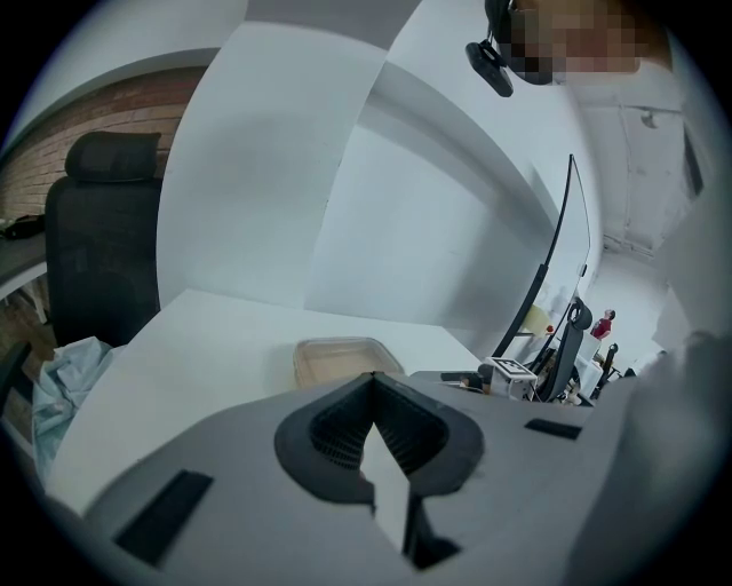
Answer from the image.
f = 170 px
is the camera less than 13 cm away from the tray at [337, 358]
Nope

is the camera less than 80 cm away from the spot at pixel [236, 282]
Yep

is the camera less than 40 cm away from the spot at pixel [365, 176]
Nope

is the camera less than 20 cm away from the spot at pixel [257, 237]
Nope

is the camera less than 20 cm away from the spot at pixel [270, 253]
Nope

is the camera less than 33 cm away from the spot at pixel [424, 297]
Nope

